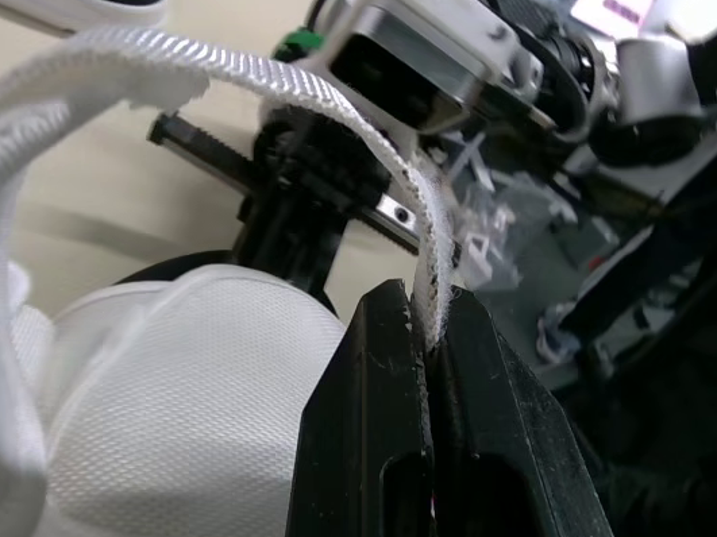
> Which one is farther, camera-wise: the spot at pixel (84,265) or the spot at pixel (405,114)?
the spot at pixel (84,265)
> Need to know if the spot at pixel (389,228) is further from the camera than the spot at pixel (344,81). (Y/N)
Y
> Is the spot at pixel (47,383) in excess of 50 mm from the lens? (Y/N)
Y
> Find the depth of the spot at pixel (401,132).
about 179 mm
